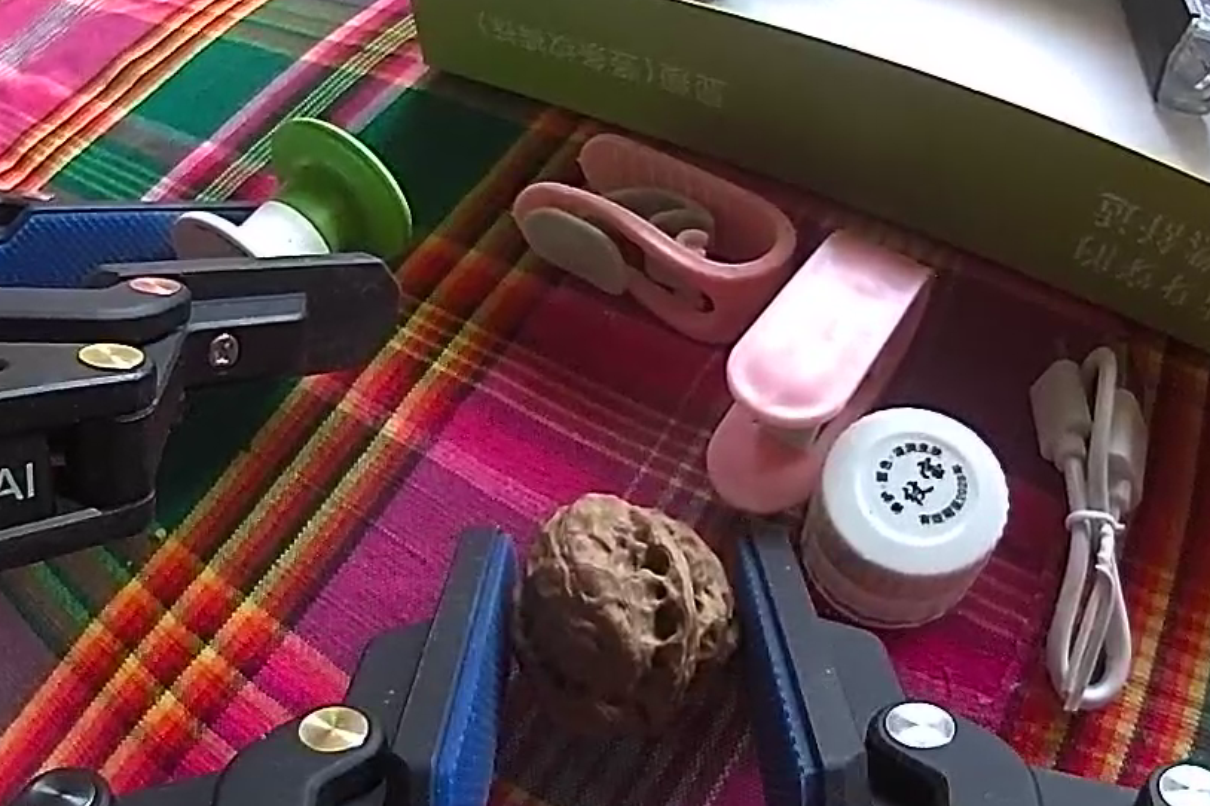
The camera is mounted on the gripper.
The walnut at (623, 611) has a width of 2.6 cm.
In camera coordinates, the walnut at (623, 611) has a depth of 10.2 cm.
